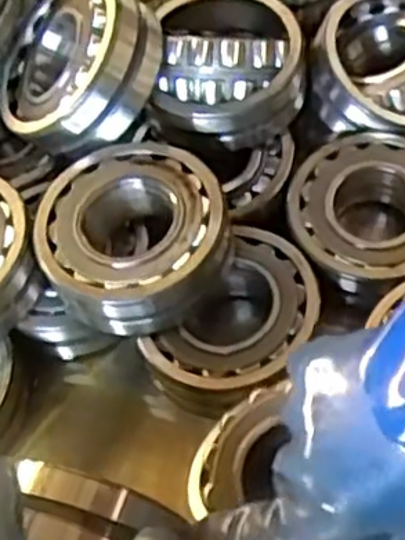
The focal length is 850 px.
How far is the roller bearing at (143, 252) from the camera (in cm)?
53.5
